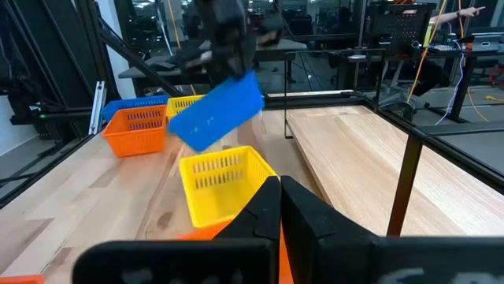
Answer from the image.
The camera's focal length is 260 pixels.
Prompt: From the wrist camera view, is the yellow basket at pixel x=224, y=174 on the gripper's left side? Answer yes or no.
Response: yes

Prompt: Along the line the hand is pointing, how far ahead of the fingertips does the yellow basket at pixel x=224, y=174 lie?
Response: Something like 0.263 m.

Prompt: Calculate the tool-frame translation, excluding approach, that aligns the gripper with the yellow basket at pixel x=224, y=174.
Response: Move the gripper 0.060 m left and 0.132 m down.

